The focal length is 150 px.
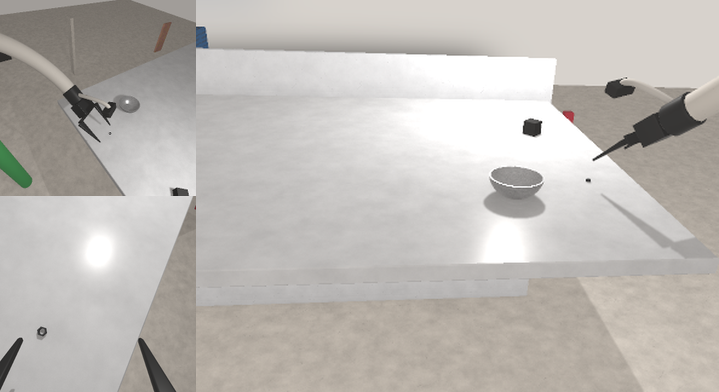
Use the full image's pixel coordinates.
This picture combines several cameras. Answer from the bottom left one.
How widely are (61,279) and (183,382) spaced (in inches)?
42.66

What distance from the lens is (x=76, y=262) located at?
0.204 m

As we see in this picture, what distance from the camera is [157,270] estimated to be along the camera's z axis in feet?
0.722

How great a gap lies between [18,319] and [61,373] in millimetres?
79

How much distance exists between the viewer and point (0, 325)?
0.546ft

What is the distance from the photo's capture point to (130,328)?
0.624ft

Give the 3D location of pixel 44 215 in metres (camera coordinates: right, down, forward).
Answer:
(-0.080, -0.117, 0.218)

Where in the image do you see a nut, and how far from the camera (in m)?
[39, 329], 0.168 m

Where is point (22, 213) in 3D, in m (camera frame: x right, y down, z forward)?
(-0.112, -0.119, 0.213)

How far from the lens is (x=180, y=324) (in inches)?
41.31

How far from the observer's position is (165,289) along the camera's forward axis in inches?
43.67

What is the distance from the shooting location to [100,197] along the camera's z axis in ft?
0.801

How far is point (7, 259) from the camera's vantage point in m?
0.190

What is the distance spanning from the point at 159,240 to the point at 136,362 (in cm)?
86.7
